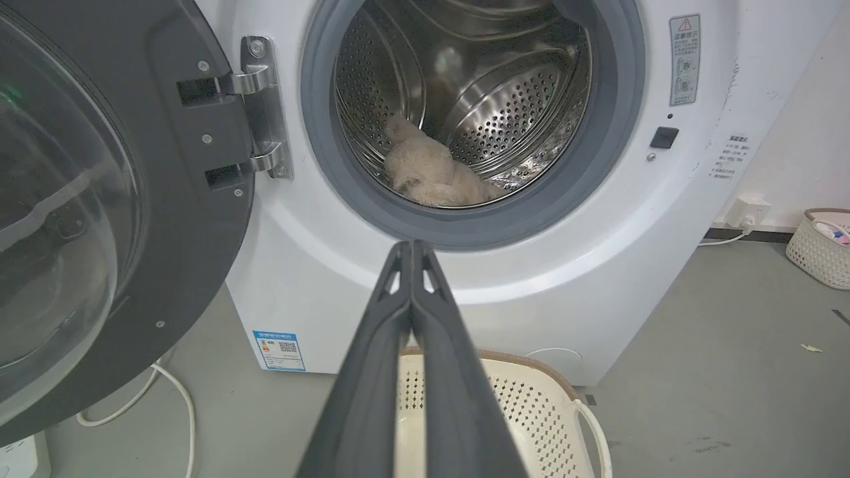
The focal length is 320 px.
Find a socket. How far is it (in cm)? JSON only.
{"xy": [748, 206], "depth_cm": 94.0}
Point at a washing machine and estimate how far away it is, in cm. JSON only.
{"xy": [196, 145], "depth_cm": 26.8}
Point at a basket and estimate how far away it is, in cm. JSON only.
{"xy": [541, 405], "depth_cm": 49.2}
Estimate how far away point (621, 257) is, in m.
0.401
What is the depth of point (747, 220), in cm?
95.6
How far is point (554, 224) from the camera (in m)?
0.402
